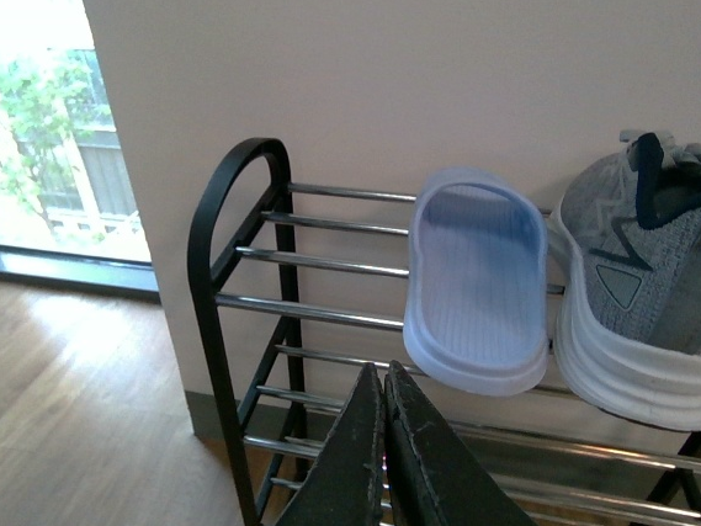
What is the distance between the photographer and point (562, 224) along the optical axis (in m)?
0.360

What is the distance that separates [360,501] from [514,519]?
1.9 cm

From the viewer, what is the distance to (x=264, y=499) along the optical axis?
1.850ft

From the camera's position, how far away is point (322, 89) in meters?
0.456

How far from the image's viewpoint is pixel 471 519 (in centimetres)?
6.1

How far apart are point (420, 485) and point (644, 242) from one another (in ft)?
0.703

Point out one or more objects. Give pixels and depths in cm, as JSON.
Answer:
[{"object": "grey sneaker", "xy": [651, 286], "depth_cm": 22.6}, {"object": "pale blue slide", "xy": [478, 281], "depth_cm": 32.7}]

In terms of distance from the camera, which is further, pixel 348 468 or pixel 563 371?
pixel 563 371

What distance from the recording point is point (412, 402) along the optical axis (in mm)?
83

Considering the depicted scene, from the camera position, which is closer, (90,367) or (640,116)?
(640,116)

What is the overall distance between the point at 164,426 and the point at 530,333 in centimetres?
77.7

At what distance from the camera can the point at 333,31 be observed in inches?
16.76

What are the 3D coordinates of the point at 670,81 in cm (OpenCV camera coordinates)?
(26.3, -14.9, 40.4)

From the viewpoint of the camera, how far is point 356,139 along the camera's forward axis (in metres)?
0.478

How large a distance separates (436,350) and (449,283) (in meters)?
0.071

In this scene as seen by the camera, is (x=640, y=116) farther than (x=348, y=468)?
Yes

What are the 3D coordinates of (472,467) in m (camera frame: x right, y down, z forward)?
(0.017, 0.029, 0.070)

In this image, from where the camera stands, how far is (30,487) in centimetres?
76.9
